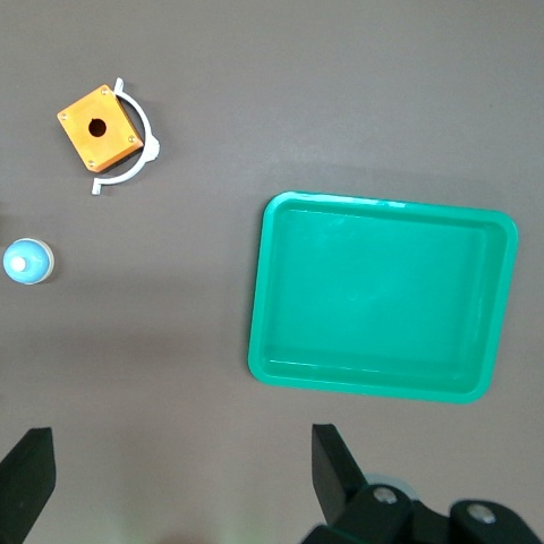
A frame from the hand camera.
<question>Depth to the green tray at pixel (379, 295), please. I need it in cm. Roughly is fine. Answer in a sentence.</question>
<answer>The camera sees the green tray at pixel (379, 295) at a depth of 61 cm.</answer>
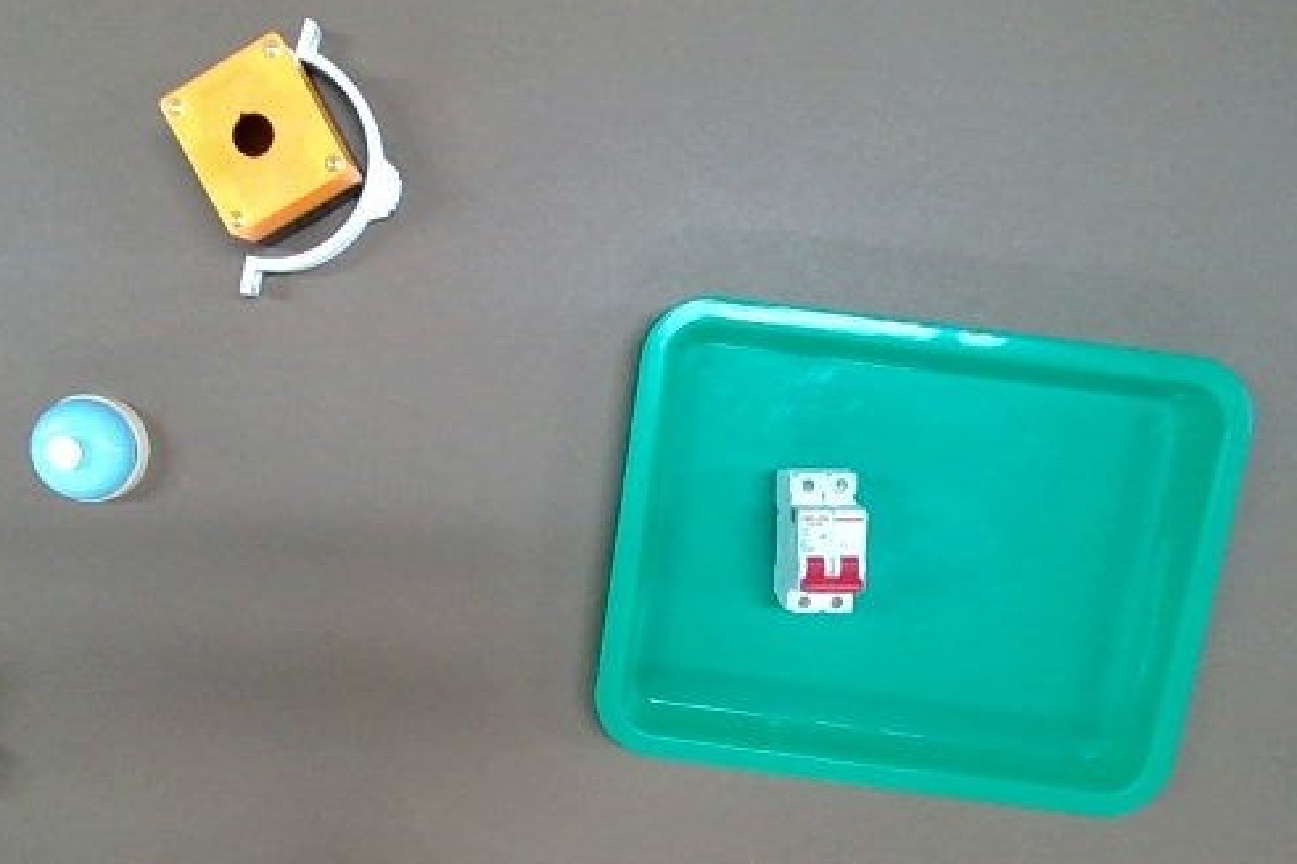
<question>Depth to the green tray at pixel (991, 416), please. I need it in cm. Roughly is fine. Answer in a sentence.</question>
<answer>The camera sees the green tray at pixel (991, 416) at a depth of 58 cm.</answer>
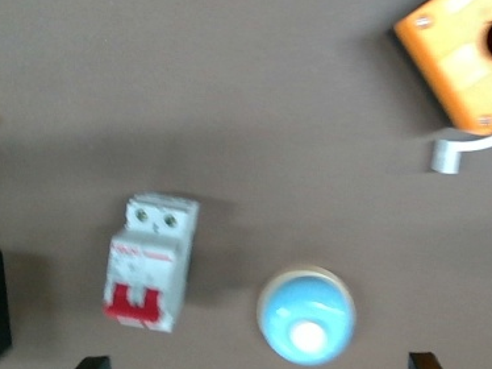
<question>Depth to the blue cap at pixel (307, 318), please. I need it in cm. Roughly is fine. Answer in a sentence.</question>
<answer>The camera sees the blue cap at pixel (307, 318) at a depth of 32 cm.</answer>
